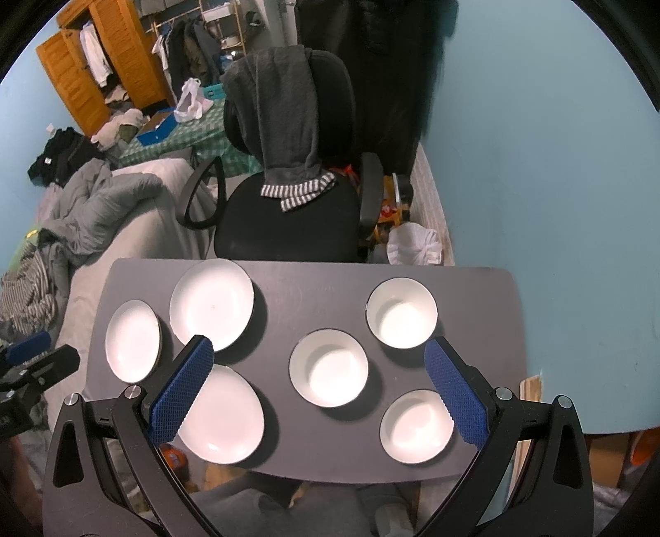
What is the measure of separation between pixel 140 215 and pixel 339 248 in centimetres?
84.3

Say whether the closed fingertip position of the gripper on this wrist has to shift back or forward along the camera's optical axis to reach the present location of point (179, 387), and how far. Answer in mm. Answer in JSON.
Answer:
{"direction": "back", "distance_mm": 55}

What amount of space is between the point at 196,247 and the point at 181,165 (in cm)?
42.8

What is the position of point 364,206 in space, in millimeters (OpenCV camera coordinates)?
(100, -140, 555)

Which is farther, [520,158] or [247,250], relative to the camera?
[247,250]

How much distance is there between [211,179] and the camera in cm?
147.5

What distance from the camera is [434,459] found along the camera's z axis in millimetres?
281

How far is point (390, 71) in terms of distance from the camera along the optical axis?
66.3cm

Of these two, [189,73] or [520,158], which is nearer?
[520,158]

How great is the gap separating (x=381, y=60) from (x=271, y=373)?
3.101ft

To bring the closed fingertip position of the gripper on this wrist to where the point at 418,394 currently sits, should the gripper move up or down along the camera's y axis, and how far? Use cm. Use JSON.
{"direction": "down", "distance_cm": 13.3}

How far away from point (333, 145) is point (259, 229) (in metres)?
0.345

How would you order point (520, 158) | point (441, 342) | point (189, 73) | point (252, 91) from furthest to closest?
1. point (189, 73)
2. point (252, 91)
3. point (520, 158)
4. point (441, 342)

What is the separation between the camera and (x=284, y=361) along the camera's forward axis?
374 millimetres

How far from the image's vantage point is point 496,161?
0.421 metres

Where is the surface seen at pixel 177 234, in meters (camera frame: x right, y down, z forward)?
(-0.657, -0.155, 1.031)

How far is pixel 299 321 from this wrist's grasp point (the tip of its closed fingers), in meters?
0.277

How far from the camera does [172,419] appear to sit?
66mm

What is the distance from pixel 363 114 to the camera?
845mm

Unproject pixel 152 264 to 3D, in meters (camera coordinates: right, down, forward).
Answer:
(-0.372, -0.010, 0.475)

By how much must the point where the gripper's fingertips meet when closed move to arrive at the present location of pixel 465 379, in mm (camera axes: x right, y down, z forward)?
(50, 2, -57)

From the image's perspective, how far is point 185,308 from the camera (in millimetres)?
410

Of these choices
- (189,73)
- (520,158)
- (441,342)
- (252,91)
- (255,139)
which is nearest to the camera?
(441,342)

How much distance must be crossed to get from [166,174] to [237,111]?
0.554 m

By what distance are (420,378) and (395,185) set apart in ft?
2.305

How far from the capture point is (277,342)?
1.272 ft

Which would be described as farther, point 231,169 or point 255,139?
point 231,169
